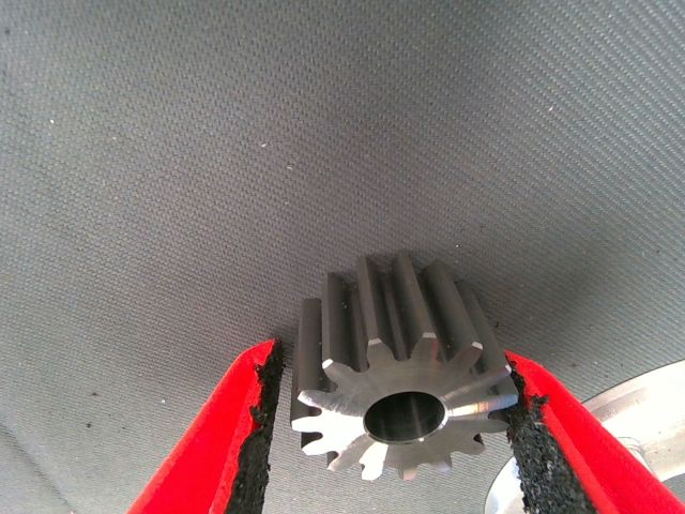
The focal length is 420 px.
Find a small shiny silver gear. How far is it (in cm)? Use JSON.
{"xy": [400, 374], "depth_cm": 6.9}
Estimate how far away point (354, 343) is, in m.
0.07
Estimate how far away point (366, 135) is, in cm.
7.0
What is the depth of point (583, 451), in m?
0.06
